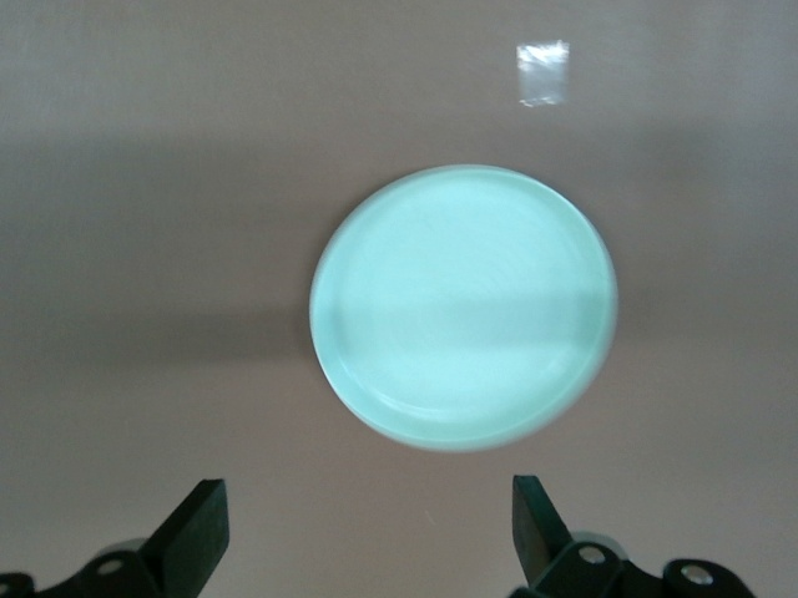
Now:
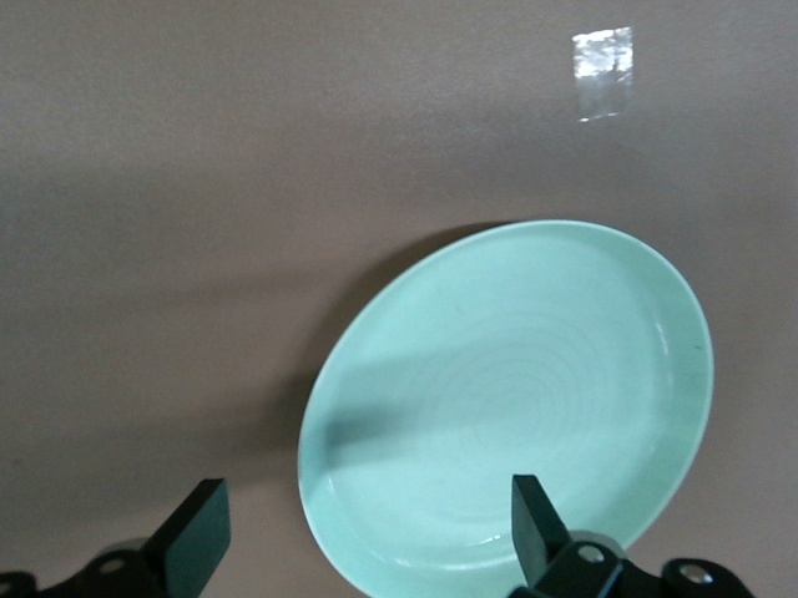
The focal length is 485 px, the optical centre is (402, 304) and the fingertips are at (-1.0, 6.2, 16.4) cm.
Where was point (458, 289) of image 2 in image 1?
[430, 213]
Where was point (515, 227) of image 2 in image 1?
[469, 170]
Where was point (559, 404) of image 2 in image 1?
[501, 310]
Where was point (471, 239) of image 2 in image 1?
[440, 176]
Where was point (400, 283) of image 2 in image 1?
[389, 201]
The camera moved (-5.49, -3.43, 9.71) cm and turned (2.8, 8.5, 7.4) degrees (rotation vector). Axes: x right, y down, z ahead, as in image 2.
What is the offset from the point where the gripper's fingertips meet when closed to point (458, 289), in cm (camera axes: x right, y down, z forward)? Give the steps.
Match in image 1: (430, 213)
Lens distortion: small
Corrected for the turn = (430, 213) rotated by (-2.8, -8.5, -7.4) degrees = (348, 239)
Parallax in x = 348 - 458 = -110 px
Pixels from centre = 348 - 402 = -54 px
Depth = (focal length * move right - pixels from centre * move ahead) / parallax = (485 * (-5.49) - (-54) * 9.71) / (-110) = (-2662.65 - (-524.34)) / (-110) = -2138.31 / (-110) = 19.4 cm
Right of the camera = (x - centre x) * depth / focal length = (458 - 402) * 19.4 / 485 = 2.2 cm
Down from the camera = (y - centre y) * depth / focal length = (289 - 304) * 19.4 / 485 = -0.6 cm
Offset = (right, down, depth) - fingertips = (2.2, -0.6, 19.4) - (-1.0, 6.2, 16.4) = (3.2, -6.8, 3.0) cm
Between the fingers? no
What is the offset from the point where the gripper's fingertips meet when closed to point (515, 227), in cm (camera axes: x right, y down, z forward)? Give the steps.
Match in image 1: (469, 170)
Lens distortion: small
Corrected for the turn = (469, 170) rotated by (-2.8, -8.5, -7.4) degrees = (381, 193)
Parallax in x = 381 - 515 = -134 px
Pixels from centre = 381 - 402 = -21 px
Depth = (focal length * move right - pixels from centre * move ahead) / parallax = (485 * (-5.49) - (-21) * 9.71) / (-134) = (-2662.65 - (-203.91)) / (-134) = -2458.74 / (-134) = 18.3 cm
Right of the camera = (x - centre x) * depth / focal length = (515 - 402) * 18.3 / 485 = 4.3 cm
Down from the camera = (y - centre y) * depth / focal length = (227 - 304) * 18.3 / 485 = -2.9 cm
Offset = (right, down, depth) - fingertips = (4.3, -2.9, 18.3) - (-1.0, 6.2, 16.4) = (5.3, -9.1, 1.9) cm
Between the fingers? no
